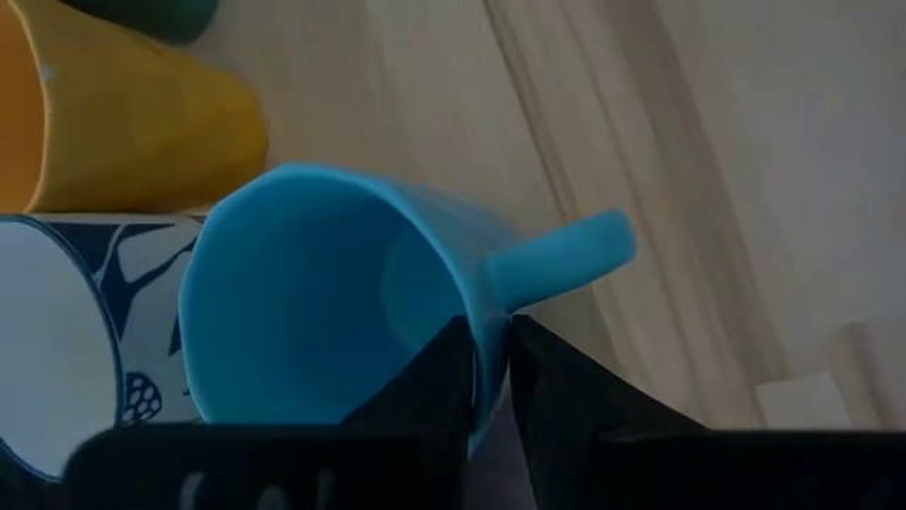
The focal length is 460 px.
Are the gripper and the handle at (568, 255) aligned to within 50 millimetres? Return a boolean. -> True
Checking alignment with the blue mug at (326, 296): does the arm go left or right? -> Left.
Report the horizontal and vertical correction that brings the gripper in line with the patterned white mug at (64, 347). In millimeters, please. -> Left 125 millimetres, down 14 millimetres.
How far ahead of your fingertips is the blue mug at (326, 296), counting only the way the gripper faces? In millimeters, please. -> ~57 millimetres.
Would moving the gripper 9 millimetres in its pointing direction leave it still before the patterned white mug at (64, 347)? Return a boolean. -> True
